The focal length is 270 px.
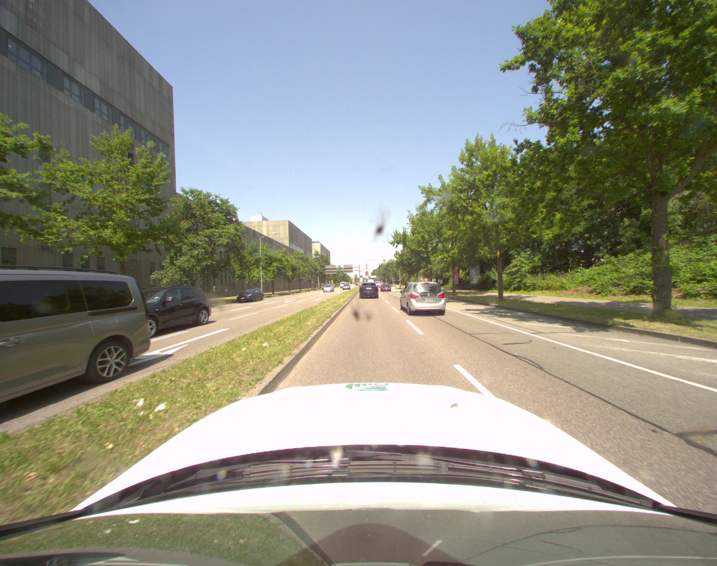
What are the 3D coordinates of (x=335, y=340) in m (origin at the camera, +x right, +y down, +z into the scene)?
(-0.77, 1.57, 7.25)

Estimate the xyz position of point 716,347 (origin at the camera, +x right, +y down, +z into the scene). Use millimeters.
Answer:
(7723, 1426, 5870)

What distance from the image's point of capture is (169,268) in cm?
2621

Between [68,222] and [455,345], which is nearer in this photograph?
[455,345]

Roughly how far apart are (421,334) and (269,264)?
43696mm

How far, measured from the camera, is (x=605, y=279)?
17.9m

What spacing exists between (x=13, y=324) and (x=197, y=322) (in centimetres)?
823

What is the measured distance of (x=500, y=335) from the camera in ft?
25.1

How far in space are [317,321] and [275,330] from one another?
1812mm

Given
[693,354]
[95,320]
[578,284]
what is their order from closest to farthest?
[95,320] < [693,354] < [578,284]

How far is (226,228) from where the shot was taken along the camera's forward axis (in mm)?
26051

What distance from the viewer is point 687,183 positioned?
26.1 ft

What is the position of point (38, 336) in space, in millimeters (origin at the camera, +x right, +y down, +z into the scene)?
(-4158, 694, 3431)

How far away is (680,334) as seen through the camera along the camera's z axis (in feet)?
21.7

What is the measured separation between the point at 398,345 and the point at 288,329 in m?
3.20

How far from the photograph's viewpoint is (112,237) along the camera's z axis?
60.0ft

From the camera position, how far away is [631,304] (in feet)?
40.9

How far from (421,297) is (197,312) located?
30.6 ft

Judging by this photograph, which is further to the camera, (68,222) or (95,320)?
(68,222)

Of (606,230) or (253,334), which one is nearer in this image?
(253,334)

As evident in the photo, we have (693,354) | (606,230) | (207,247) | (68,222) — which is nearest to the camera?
(693,354)

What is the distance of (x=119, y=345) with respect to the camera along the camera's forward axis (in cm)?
447

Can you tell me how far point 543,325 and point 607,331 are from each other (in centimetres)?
162
